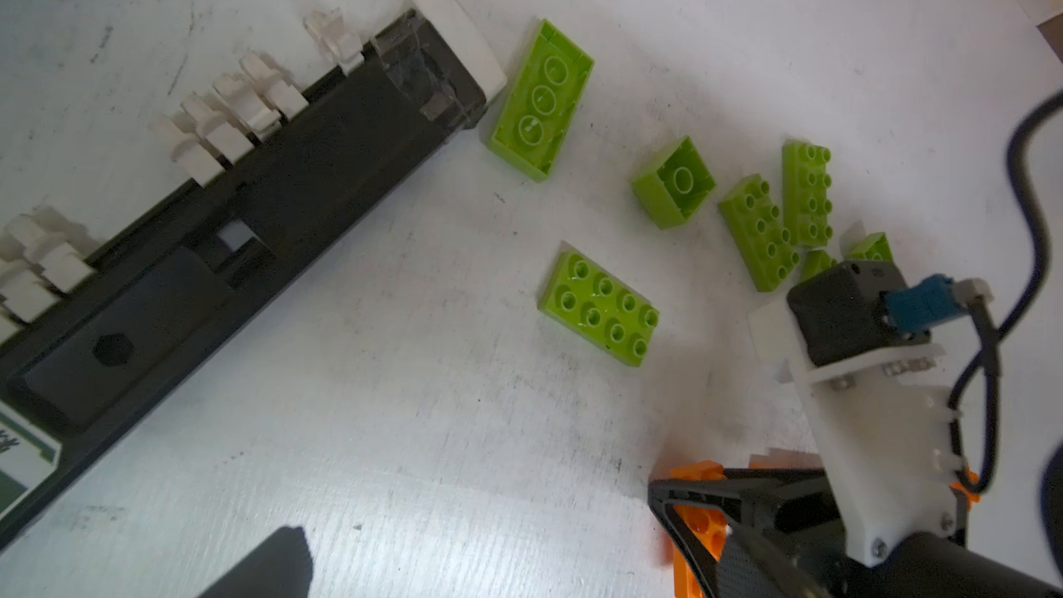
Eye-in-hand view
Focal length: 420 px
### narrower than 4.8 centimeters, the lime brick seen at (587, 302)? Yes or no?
yes

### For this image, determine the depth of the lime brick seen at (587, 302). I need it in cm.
20.9 centimeters, roughly.

